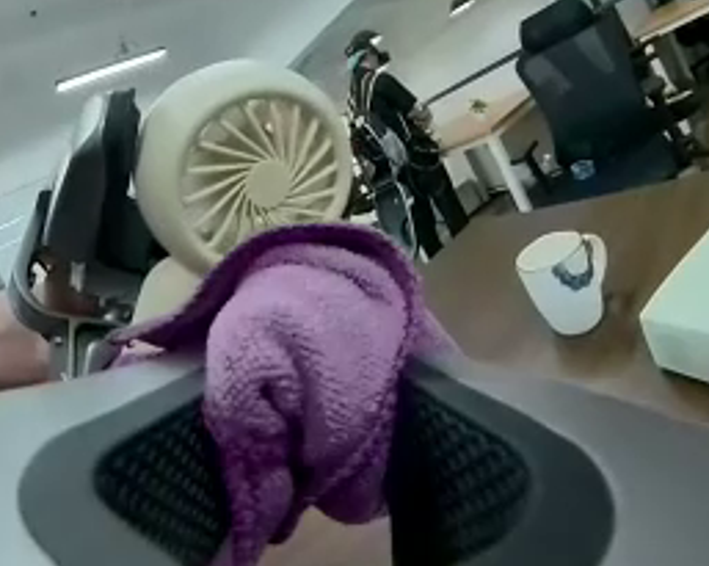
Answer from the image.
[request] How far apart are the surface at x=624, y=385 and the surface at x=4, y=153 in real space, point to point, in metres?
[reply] 6.582
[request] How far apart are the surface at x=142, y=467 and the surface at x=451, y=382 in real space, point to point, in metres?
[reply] 0.064
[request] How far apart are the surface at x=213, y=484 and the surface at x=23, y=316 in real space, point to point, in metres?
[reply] 0.127
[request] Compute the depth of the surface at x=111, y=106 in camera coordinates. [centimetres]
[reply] 10.0
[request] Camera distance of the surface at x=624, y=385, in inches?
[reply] 13.9
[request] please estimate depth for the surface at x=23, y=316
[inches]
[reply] 6.3
